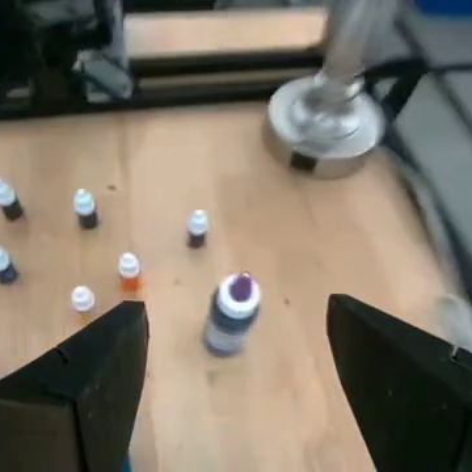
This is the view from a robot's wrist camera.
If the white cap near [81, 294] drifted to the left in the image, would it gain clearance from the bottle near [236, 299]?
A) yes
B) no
A

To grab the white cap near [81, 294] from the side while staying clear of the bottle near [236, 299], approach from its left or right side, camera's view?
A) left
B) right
A

